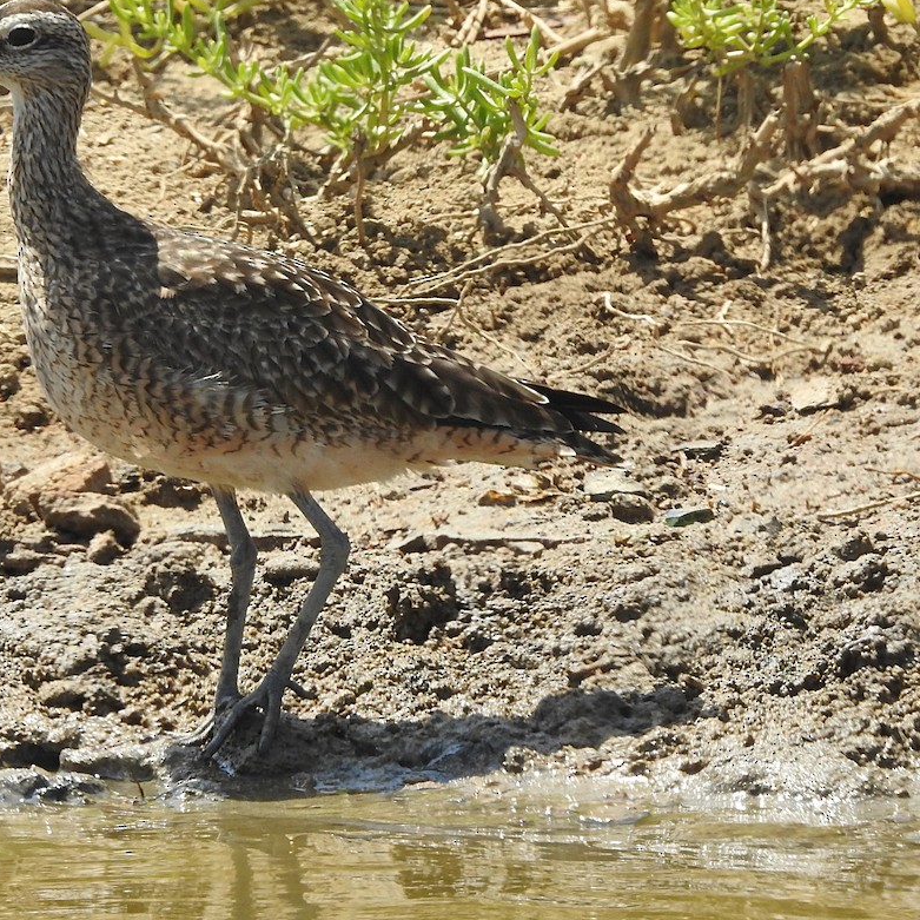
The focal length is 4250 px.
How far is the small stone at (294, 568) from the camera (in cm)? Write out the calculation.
Endpoints: (262, 576), (319, 564)
Real size ≈ 19.8 cm
Size in pixels = √((319 - 262)² + (576 - 564)²) = 58 px
Depth = focal length · real size / size in pixels = 4250 · 19.8 / 58 = 1450.9 cm
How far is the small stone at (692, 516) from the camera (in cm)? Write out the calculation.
Endpoints: (663, 519), (715, 514)
Real size ≈ 18.2 cm
Size in pixels = √((715 - 663)² + (519 - 514)²) = 52 px
Depth = focal length · real size / size in pixels = 4250 · 18.2 / 52 = 1487.5 cm
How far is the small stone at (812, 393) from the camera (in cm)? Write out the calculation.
Endpoints: (788, 401), (843, 387)
Real size ≈ 21.4 cm
Size in pixels = √((843 - 788)² + (401 - 387)²) = 57 px
Depth = focal length · real size / size in pixels = 4250 · 21.4 / 57 = 1595.6 cm
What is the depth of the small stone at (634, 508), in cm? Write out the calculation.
Endpoints: (610, 509), (653, 509)
Real size ≈ 15.3 cm
Size in pixels = 653 - 610 = 43 px
Depth = focal length · real size / size in pixels = 4250 · 15.3 / 43 = 1512.2 cm
